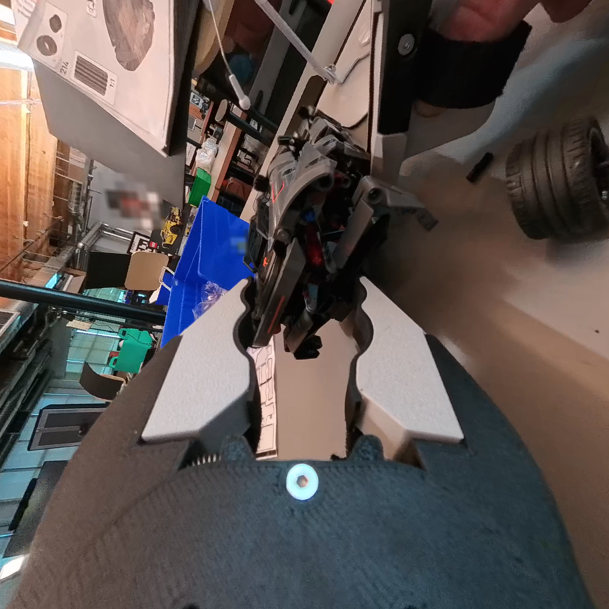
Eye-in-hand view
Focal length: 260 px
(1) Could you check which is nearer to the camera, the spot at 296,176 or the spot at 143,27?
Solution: The spot at 296,176
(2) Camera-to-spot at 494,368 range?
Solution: Approx. 0.125 metres
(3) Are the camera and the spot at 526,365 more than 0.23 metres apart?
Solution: No
